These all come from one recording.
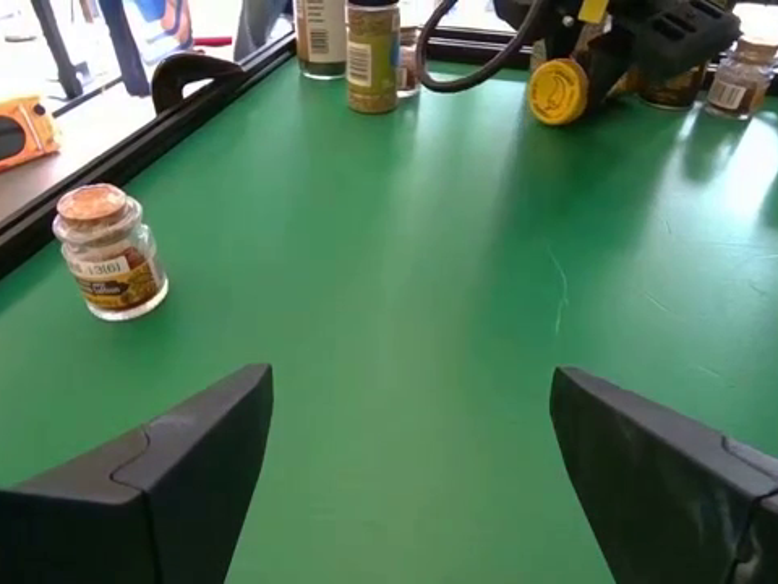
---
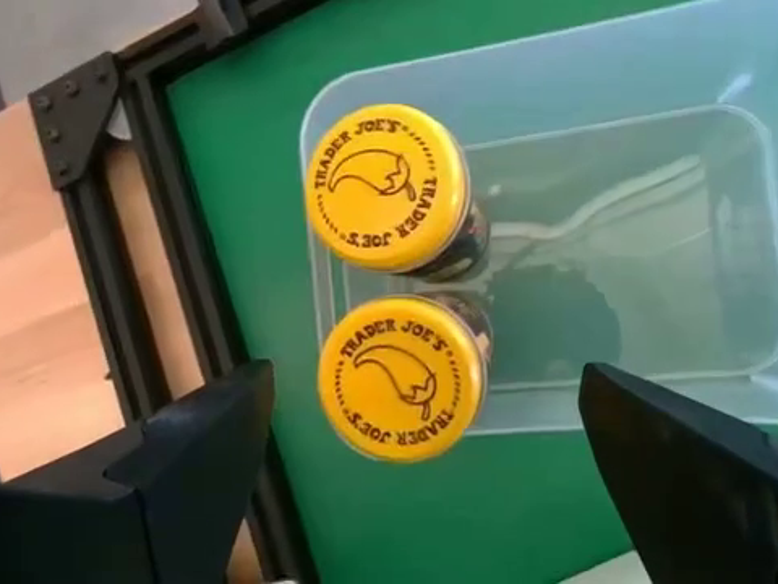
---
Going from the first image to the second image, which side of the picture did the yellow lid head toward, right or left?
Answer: left
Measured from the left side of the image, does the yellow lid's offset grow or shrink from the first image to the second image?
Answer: shrink
